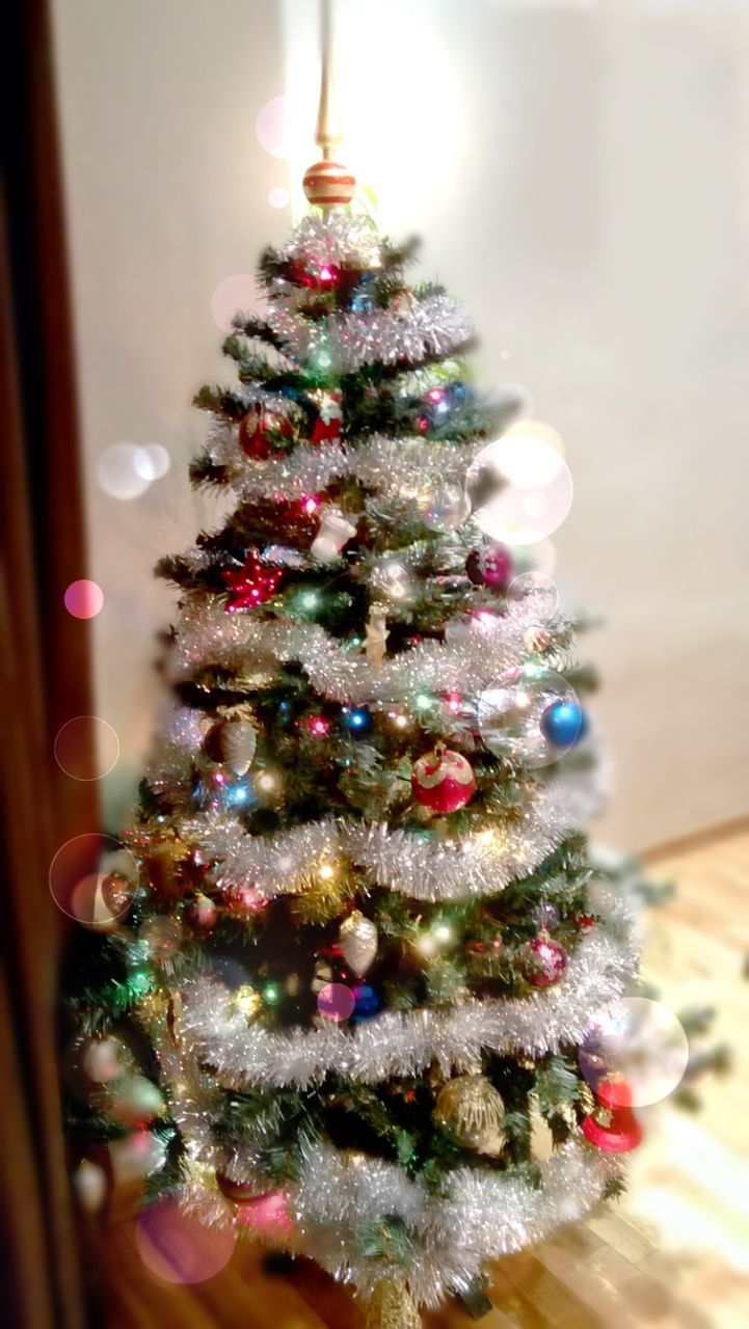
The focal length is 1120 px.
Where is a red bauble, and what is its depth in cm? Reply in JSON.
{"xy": [614, 1118], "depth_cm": 122.6}
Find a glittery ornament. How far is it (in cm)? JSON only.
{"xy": [471, 1113], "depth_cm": 115.7}
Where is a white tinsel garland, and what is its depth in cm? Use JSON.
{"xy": [399, 1028], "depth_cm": 114.4}
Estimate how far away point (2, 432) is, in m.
1.138
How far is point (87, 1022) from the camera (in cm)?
124.7
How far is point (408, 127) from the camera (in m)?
1.674
